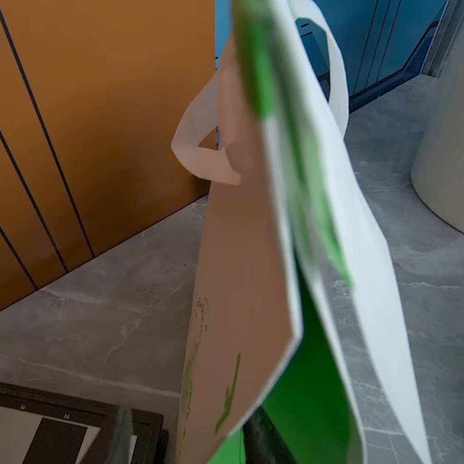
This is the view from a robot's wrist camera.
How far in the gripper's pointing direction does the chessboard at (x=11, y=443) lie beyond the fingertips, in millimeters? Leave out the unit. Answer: 75
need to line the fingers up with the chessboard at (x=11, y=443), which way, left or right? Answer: left
